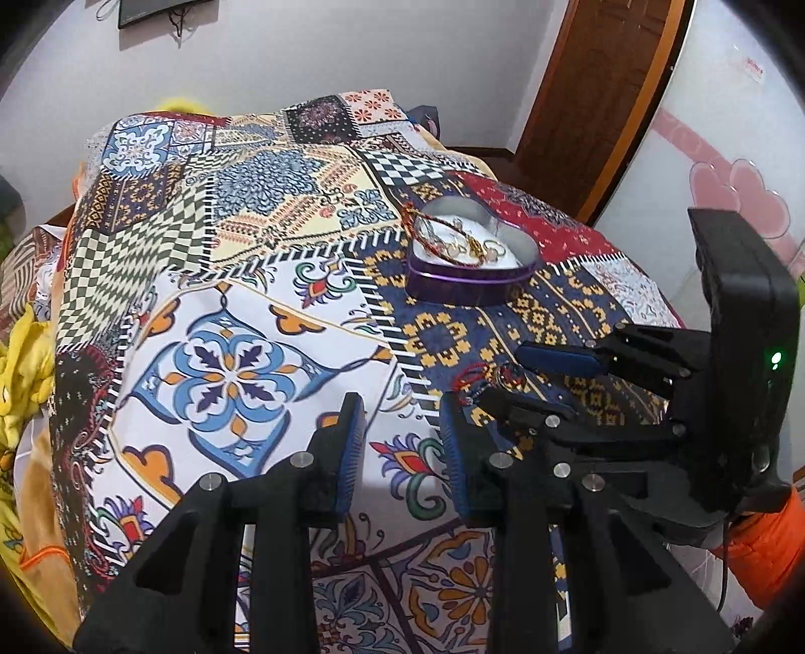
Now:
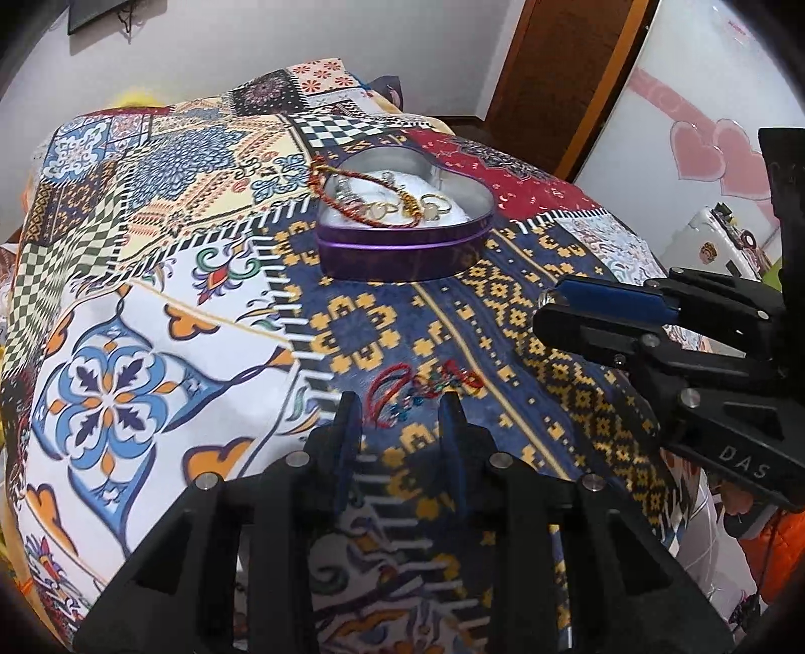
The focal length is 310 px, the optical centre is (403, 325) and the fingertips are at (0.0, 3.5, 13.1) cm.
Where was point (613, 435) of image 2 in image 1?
[618, 427]
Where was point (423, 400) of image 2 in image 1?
[487, 391]
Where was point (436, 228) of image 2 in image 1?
[496, 269]
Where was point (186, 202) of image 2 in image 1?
[279, 220]
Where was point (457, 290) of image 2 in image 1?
[508, 316]
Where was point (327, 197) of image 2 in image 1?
[419, 237]
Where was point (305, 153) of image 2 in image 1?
[380, 189]
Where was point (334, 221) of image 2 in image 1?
[420, 254]
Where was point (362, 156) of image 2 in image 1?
[436, 202]
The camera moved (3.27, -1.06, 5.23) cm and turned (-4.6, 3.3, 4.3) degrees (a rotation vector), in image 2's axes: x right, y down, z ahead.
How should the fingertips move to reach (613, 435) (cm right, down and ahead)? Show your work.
In image 1: (618, 427)
Lens distortion: noticeable, but triangulation still works here
With the camera's turn undone = (618, 427) rotated by (4.6, -3.3, -4.3) degrees = (594, 382)
Parallax in y = 382 - 435 = -53 px
Pixels from centre = 382 - 325 = 57 px
Depth = (focal length × move down - pixels from centre × move ahead) / parallax = (310 × (-1.06) - 57 × 5.23) / (-53) = (-328.6 - 298.11) / (-53) = -626.71 / (-53) = 11.8 cm
Right of the camera ≈ 10.2 cm
Down from the camera ≈ 5.4 cm
Offset = (right, down, depth) - fingertips = (10.2, 5.4, 11.8) - (0.0, 3.5, 13.1) = (10.2, 1.9, -1.3) cm
Between the fingers? no
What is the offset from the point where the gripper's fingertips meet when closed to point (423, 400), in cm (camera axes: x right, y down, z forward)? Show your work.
In image 1: (487, 391)
Lens distortion: too large to triangulate
Depth ≈ 12.7 cm
Right of the camera = (x - centre x) × depth / focal length = (423 - 403) × 12.7 / 310 = 0.8 cm
Down from the camera = (y - centre y) × depth / focal length = (400 - 325) × 12.7 / 310 = 3.1 cm
Offset = (right, down, depth) - fingertips = (0.8, 3.1, 12.7) - (0.0, 3.5, 13.1) = (0.8, -0.4, -0.4) cm
Between the fingers? yes
